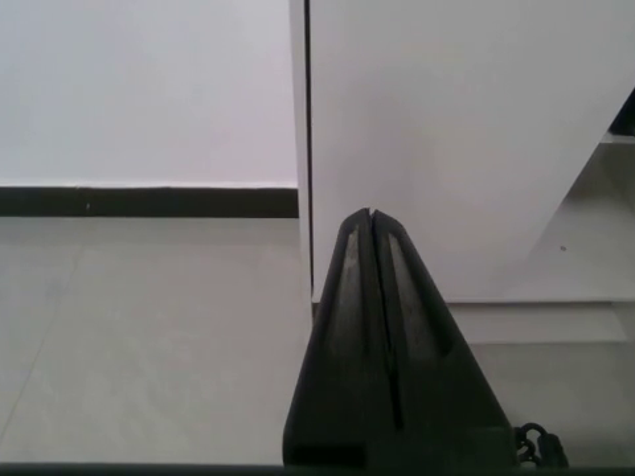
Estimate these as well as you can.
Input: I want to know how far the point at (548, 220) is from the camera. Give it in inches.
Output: About 17.4 inches from the camera.
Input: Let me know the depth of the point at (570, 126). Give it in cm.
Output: That's 34.9 centimeters.
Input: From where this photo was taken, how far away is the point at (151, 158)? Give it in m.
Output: 0.731 meters.
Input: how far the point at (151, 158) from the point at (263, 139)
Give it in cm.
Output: Approximately 19.5 centimeters.
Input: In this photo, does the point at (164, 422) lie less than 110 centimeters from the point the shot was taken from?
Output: Yes.
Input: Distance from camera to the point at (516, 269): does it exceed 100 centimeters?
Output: No.
